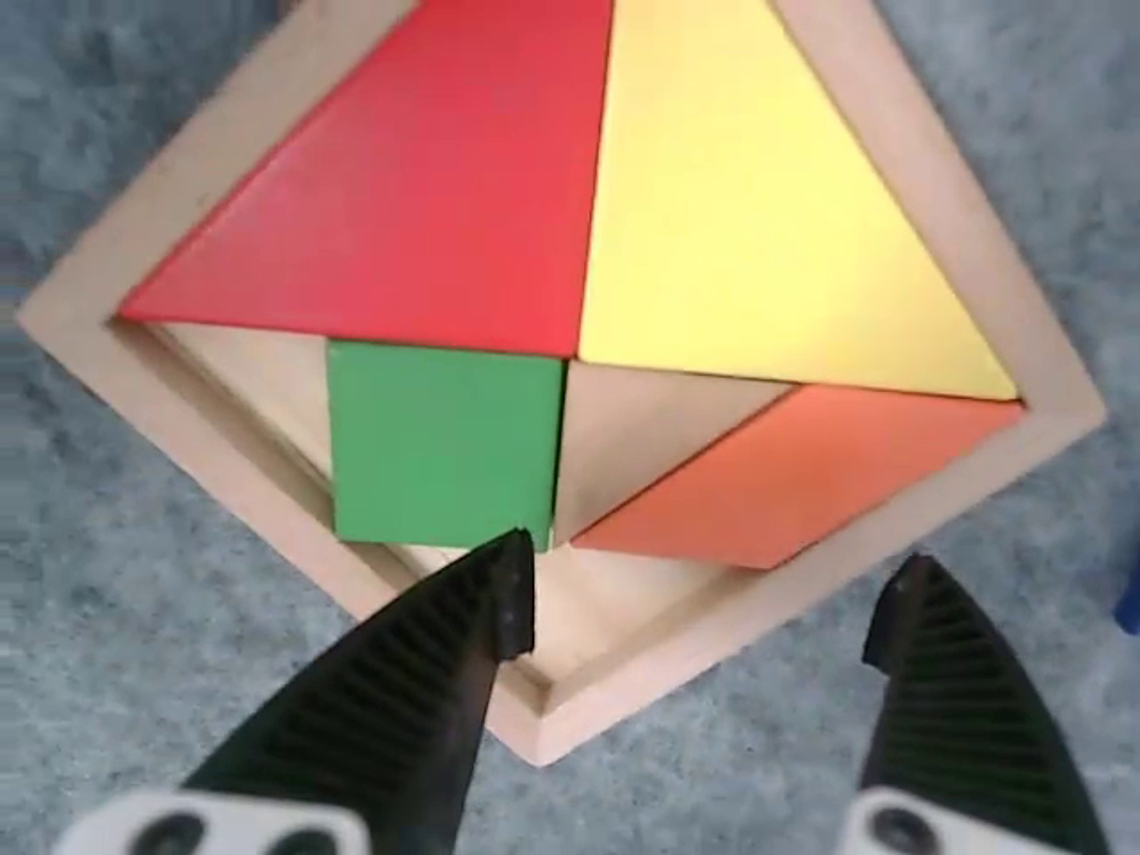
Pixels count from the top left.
**Would you be wrong to say the yellow triangle at [749, 230] is in neither the centre nor the left of the picture? Return JSON.**
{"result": "no"}

**Suppose the yellow triangle at [749, 230] stays put and the green square gets nudged toward it. Seen from the camera, does the green square slide left or right? Return JSON.**
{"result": "right"}

**If the square wooden tray at [70, 316] gets towed away from the middle of the image, which side goes last, left or right? Return JSON.**
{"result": "right"}

